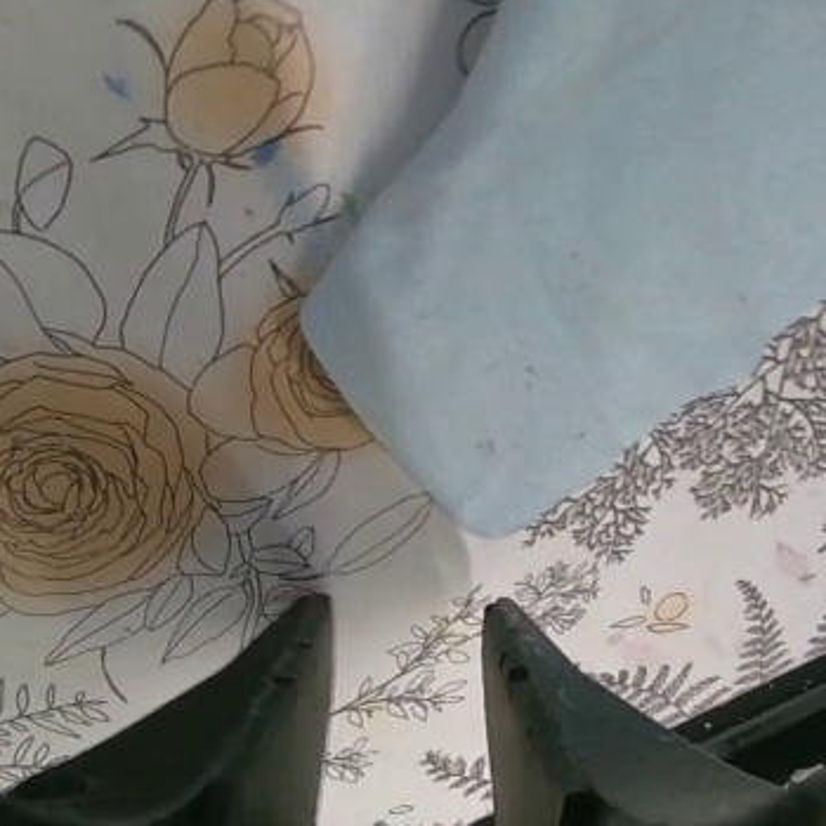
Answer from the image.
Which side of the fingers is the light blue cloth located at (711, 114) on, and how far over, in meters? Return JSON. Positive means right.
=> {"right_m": 0.042}
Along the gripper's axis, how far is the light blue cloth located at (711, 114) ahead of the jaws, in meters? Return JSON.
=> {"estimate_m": 0.038}
